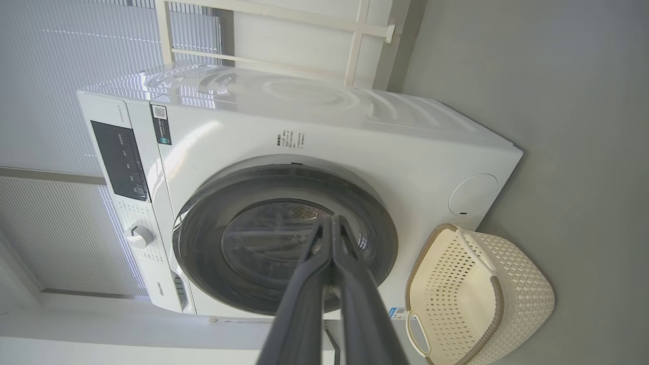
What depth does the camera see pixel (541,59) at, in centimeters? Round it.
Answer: The depth is 46 cm.
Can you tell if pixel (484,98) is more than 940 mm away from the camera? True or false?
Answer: False
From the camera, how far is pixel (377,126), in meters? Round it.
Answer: Looks like 0.44 m.
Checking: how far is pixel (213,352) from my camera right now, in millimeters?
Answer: Looks like 1531 mm.
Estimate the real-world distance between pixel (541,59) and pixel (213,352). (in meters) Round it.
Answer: Around 2.04 m, point to point.
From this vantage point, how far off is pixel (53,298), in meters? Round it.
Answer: About 1.74 m.
